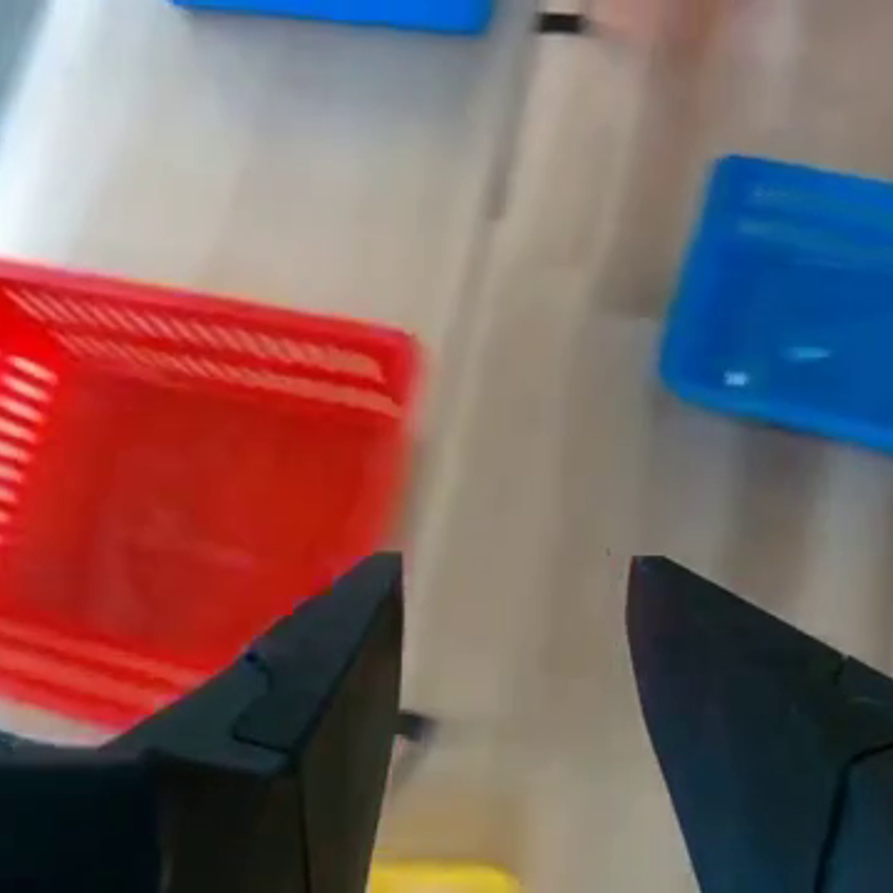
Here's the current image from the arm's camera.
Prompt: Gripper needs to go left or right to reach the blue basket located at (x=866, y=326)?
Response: Right for the blue basket located at (x=866, y=326).

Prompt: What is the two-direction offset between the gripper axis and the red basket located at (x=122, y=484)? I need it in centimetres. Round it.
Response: Shift 16 cm to the left and 8 cm down.

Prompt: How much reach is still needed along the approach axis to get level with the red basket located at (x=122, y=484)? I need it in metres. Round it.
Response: Approximately 0.22 m.

